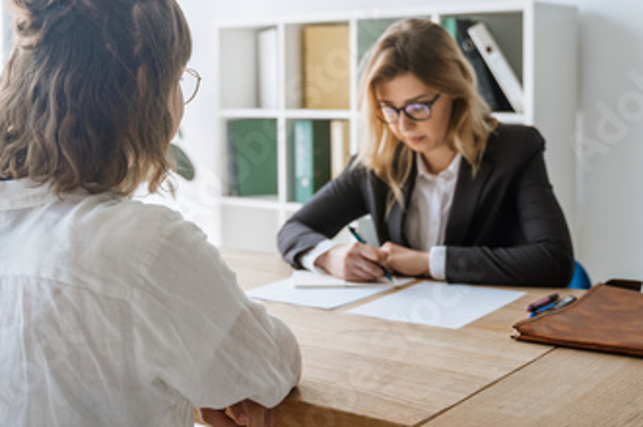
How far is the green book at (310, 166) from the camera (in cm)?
328.3
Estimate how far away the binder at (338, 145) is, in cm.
321.5
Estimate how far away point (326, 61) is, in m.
3.25
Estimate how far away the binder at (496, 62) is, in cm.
281.4
